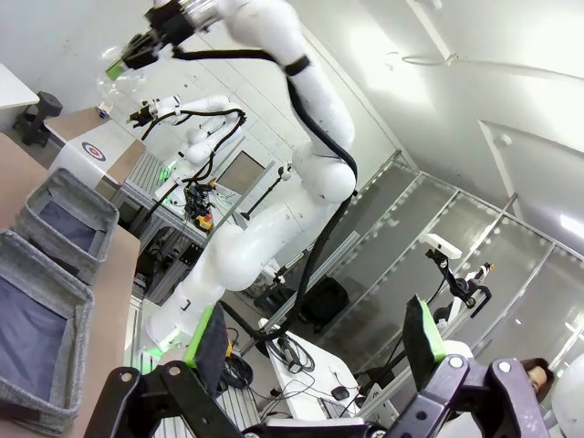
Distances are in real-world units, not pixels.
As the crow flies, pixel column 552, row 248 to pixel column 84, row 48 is 4.60 m.
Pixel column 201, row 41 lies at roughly 2.88 m from the camera.
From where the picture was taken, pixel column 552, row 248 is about 2.04 m away.
